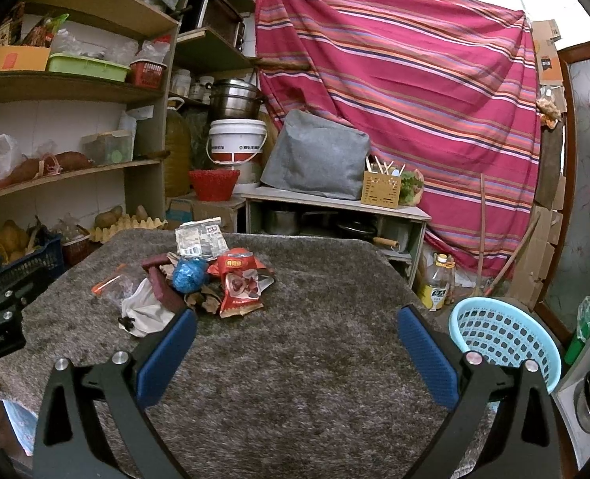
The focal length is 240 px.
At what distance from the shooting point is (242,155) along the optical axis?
3.645 ft

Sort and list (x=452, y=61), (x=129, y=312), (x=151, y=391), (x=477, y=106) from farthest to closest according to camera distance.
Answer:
(x=477, y=106) → (x=452, y=61) → (x=129, y=312) → (x=151, y=391)

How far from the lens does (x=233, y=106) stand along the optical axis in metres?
1.049

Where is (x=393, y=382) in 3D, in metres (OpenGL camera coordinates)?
(0.111, -0.163, -0.224)

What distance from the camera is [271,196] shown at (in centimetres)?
96.0

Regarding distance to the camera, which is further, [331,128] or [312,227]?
[312,227]

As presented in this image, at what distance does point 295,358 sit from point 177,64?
1.455 meters

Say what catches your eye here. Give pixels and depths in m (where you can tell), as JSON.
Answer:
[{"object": "grey shaggy table", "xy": [315, 370], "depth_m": 0.248}, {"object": "light blue basket", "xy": [504, 339]}]

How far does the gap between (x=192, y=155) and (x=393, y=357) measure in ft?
4.131

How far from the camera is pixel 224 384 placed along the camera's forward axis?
8.57 inches

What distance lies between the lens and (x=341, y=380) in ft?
0.762

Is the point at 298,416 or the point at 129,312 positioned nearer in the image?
the point at 298,416

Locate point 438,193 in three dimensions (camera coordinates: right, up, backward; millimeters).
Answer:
(808, 259, -1186)

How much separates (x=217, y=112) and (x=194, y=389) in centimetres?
121.0

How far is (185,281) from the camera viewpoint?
27.6 centimetres

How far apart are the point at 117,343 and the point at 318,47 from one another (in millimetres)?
1475

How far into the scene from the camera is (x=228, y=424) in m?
0.170

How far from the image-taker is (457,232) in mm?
1216
